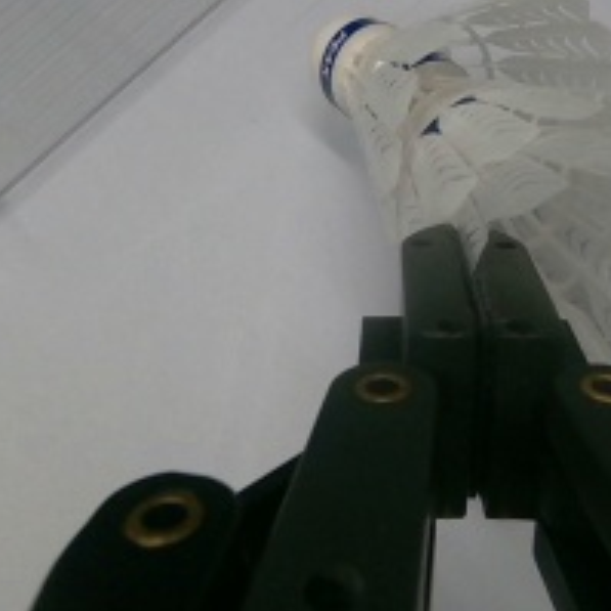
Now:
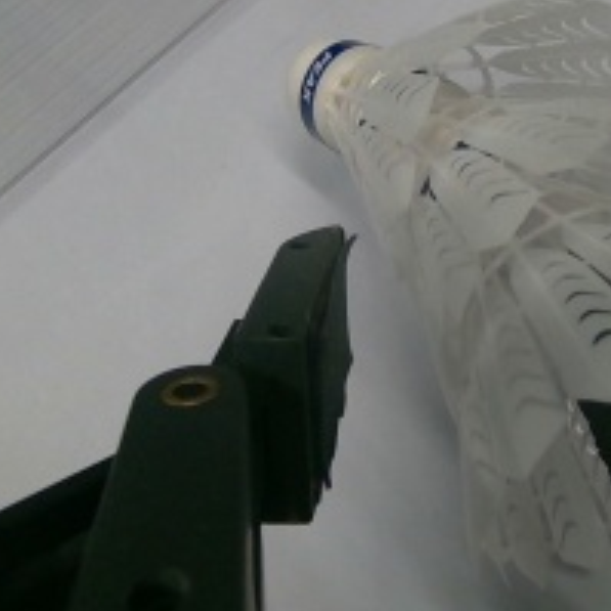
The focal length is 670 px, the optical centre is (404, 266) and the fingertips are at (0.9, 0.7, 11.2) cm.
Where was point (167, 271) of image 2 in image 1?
[204, 213]
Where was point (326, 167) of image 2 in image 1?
[342, 131]
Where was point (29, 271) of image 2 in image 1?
[85, 211]
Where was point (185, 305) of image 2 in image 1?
[219, 241]
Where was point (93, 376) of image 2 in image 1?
[142, 300]
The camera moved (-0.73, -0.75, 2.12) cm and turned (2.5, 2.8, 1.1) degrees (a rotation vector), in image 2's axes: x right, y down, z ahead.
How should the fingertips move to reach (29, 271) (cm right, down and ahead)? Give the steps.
In image 1: (85, 211)
Lens distortion: small
Without the rotation = (85, 211) rotated by (-2.5, -2.8, -1.1) degrees = (44, 246)
Parallax in y = 246 - 271 = -25 px
Pixels from centre = 246 - 266 = -20 px
Depth = (focal length × move down - pixels from centre × move ahead) / parallax = (670 × (-0.75) - (-20) × 2.12) / (-25) = (-502.5 - (-42.4)) / (-25) = -460.1 / (-25) = 18.4 cm
Right of the camera = (x - centre x) × depth / focal length = (29 - 404) × 18.4 / 670 = -10.3 cm
Down from the camera = (y - centre y) × depth / focal length = (271 - 266) × 18.4 / 670 = 0.1 cm
From the fingertips = (right, down, depth) - fingertips = (-10.3, 0.1, 18.4) - (0.9, 0.7, 11.2) = (-11.2, -0.6, 7.2) cm
Between the fingers? no
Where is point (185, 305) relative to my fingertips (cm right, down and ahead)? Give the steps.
In image 1: (219, 241)
Lens distortion: small
Without the rotation = (219, 241) rotated by (-2.5, -2.8, -1.1) degrees = (183, 274)
Parallax in y = 274 - 305 = -31 px
Pixels from centre = 274 - 266 = 8 px
Depth = (focal length × move down - pixels from centre × move ahead) / parallax = (670 × (-0.75) - 8 × 2.12) / (-31) = (-502.5 - 16.96) / (-31) = -519.46 / (-31) = 16.8 cm
Right of the camera = (x - centre x) × depth / focal length = (185 - 404) × 16.8 / 670 = -5.5 cm
Down from the camera = (y - centre y) × depth / focal length = (305 - 266) × 16.8 / 670 = 1.0 cm
From the fingertips = (right, down, depth) - fingertips = (-5.5, 1.0, 16.8) - (0.9, 0.7, 11.2) = (-6.4, 0.3, 5.6) cm
Between the fingers? no
